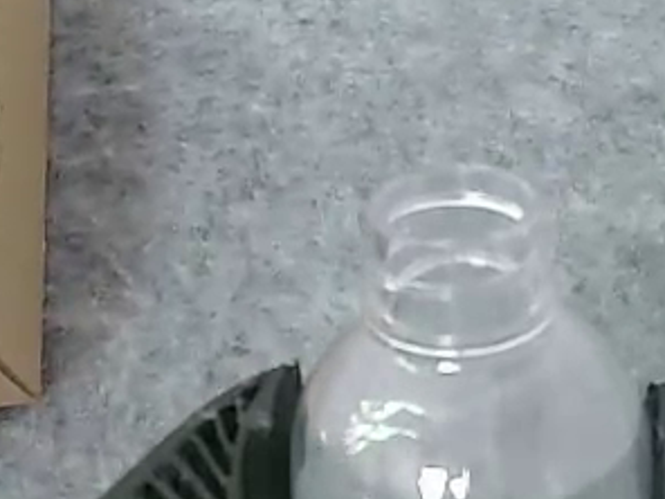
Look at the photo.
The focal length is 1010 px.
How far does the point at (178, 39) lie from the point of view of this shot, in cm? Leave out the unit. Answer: 33.3
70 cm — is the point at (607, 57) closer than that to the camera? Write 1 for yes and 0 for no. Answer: 1
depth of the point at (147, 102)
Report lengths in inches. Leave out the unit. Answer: 12.6
